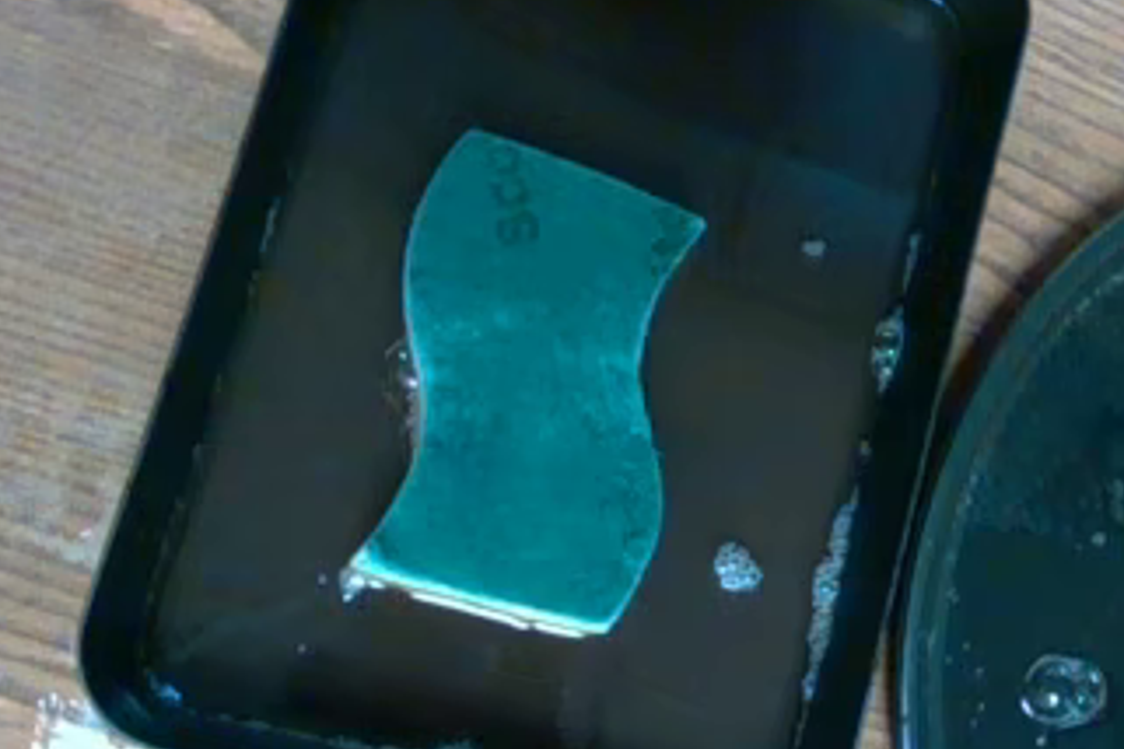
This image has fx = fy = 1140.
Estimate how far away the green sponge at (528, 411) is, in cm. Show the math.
Real size ≈ 12.3 cm
Endpoints: (491, 616), (574, 166)
Size in the image = √((574 - 491)² + (616 - 166)²) = 458 px
Depth = focal length × real size / size in the image = 1140 × 12.3 / 458 = 30.6 cm
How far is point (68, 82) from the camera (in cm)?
29.2
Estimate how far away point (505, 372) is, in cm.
29.6
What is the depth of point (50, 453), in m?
0.286
